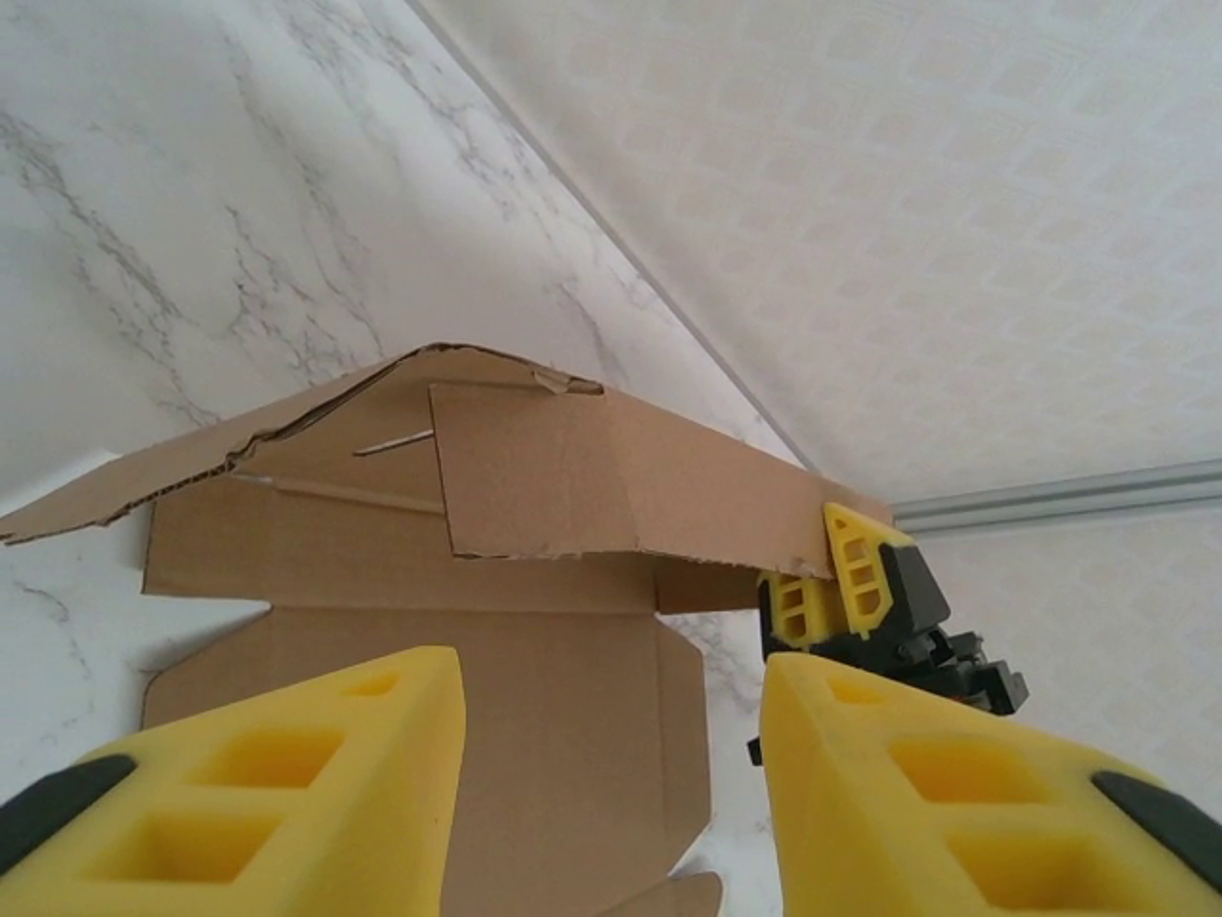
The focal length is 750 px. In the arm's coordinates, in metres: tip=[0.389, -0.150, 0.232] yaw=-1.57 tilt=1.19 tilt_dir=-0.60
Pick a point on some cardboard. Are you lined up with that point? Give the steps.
Cardboard: pixel (489, 505)
Spot straight below the gripper: (6, 701)
Error right in the picture ≈ 0.041 m
Error up in the picture ≈ 0.046 m
Picture right, in the arm's axes = (cos(yaw), sin(yaw)) = (cos(-1.57), sin(-1.57)) = (0.001, -1.000)
Picture up, in the arm's axes = (-sin(yaw), cos(yaw)) = (1.000, 0.001)
Move = error right × picture right + error up × picture up = 0.041 × (0.001, -1.000) + 0.046 × (1.000, 0.001) = (0.046, -0.041) m
Target = tip + move = (0.389, -0.150) + (0.046, -0.041) = (0.435, -0.191) m
Distance to move = √(0.046² + (-0.041)²) = 0.062 m
Lined up (within 0.02 m)? 0.062 ≥ 0.02, so no
